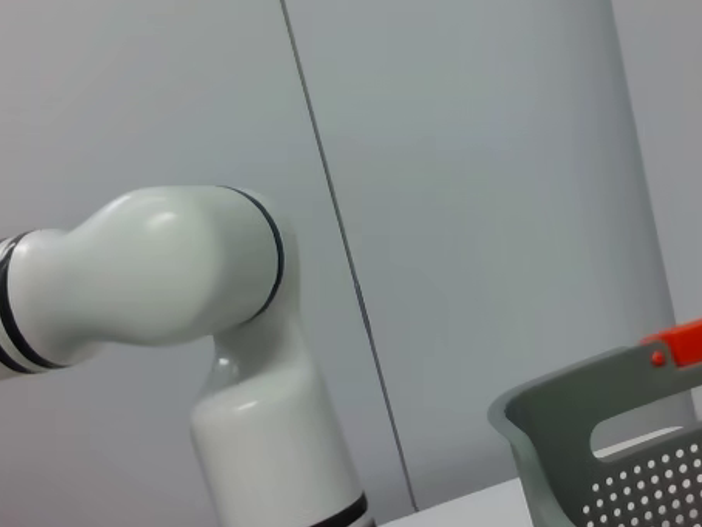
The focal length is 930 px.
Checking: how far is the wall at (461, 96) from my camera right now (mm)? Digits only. 828
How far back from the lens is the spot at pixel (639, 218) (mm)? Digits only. 885
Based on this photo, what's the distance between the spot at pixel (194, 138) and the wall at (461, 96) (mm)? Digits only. 238
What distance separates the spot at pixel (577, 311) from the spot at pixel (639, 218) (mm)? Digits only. 105
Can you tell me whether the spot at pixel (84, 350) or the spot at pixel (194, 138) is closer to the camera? spot at pixel (84, 350)
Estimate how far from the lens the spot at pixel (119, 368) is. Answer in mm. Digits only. 829
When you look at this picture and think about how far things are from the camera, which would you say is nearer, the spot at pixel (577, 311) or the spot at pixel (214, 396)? spot at pixel (214, 396)
